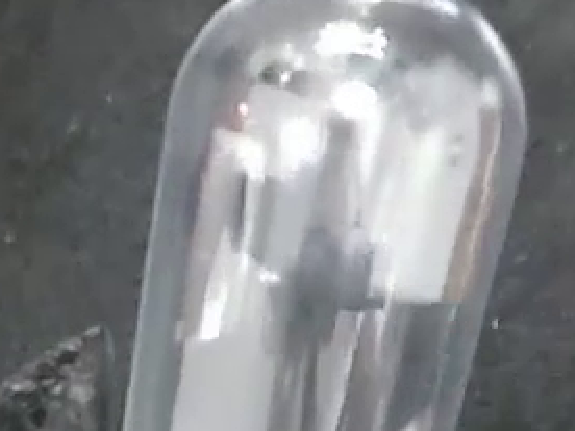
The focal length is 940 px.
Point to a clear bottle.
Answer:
(313, 317)

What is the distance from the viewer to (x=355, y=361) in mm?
133

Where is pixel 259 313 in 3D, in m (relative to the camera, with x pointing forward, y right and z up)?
(0.131, -0.004, -0.014)

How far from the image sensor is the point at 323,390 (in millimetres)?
132

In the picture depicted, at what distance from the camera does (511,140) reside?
0.444 feet

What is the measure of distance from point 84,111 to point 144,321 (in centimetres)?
3.2

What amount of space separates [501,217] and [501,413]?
31 mm

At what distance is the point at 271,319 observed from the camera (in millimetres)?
131

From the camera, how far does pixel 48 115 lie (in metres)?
0.130

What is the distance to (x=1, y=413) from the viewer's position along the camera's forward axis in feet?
0.406

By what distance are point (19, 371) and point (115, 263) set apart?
2.3 centimetres

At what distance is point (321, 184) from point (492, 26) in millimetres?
31

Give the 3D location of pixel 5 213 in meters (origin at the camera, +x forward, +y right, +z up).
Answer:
(0.133, -0.041, 0.000)

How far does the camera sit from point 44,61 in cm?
12.8

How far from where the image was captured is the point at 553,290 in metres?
0.141
